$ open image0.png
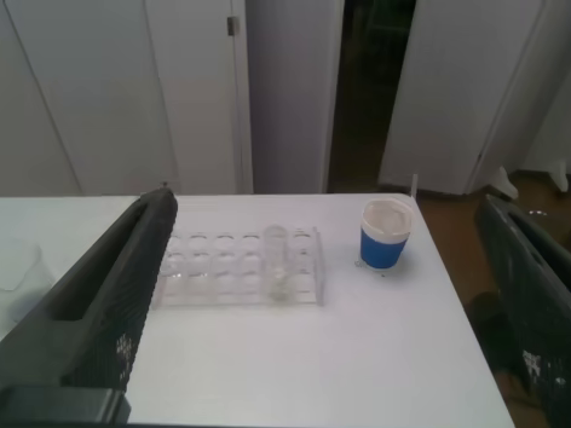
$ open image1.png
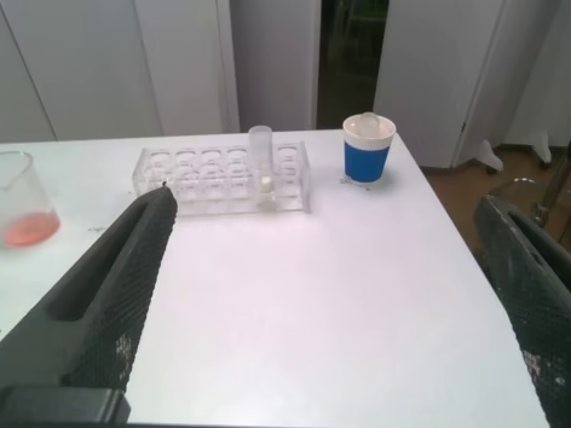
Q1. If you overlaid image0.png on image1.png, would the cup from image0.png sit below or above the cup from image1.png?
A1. below

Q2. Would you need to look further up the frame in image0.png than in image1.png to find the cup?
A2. no

